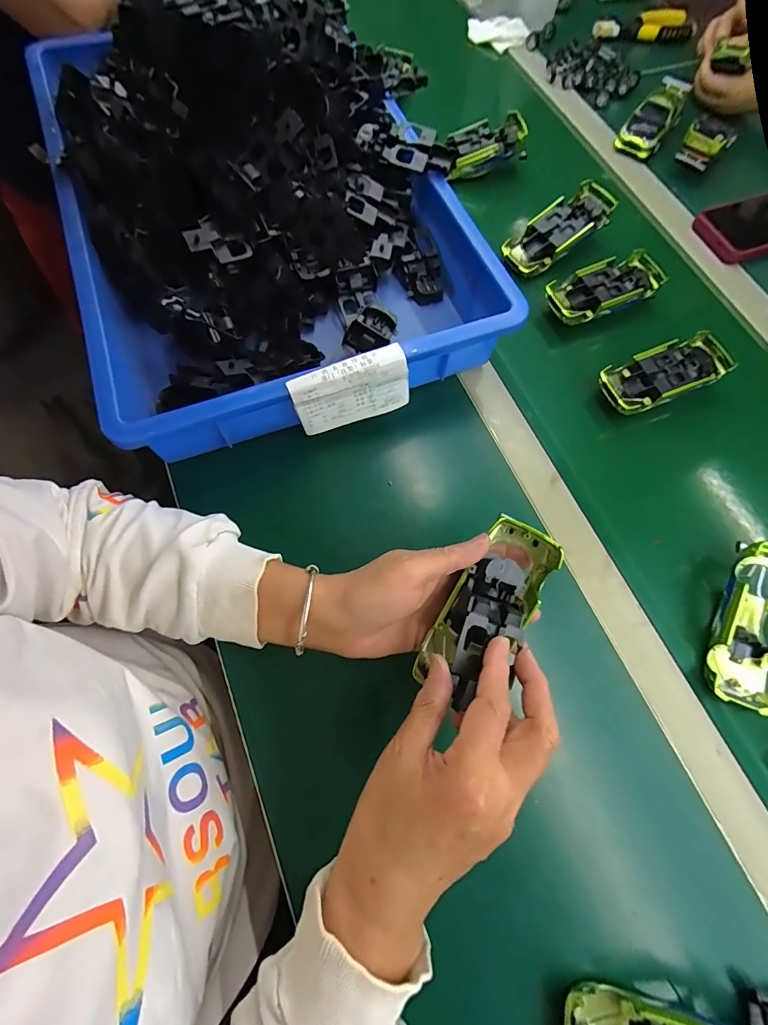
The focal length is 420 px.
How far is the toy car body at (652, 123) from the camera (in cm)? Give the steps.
Opposite edges: (680, 79), (627, 156)
True span ≈ 12.8 cm
Span in pixels = sqrt((680 - 627)^2 + (156 - 79)^2) = 93 px
Depth = focal length * true span / span in pixels = 420 * 12.8 / 93 = 57.8 cm
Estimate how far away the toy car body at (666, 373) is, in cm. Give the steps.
Opposite edges: (605, 398), (724, 348)
True span ≈ 13.4 cm
Span in pixels = sqrt((724 - 605)^2 + (398 - 348)^2) = 129 px
Depth = focal length * true span / span in pixels = 420 * 13.4 / 129 = 43.6 cm
